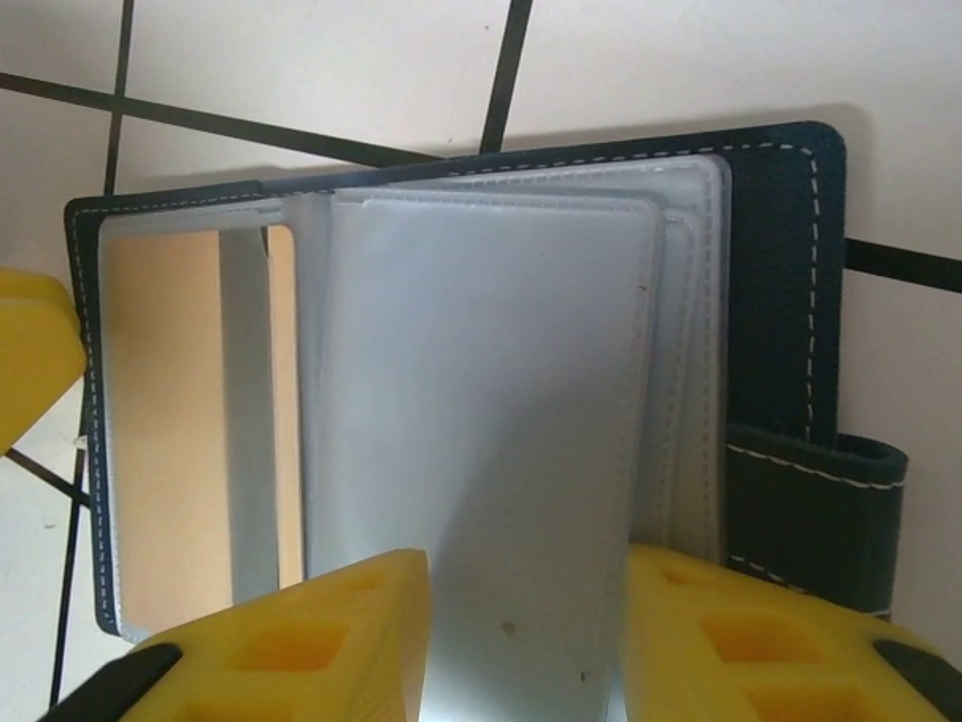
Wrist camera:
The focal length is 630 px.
If the gripper moves 3.3 in in the direction it points, is it still short of the tan card @ (x=157, y=421), or not? Return JSON.
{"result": false}

what's the side-to-side gap from the fingers to the tan card @ (x=157, y=421)
(Unit: inches) Return JSON. Use signs: + is right.
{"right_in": -3.0}

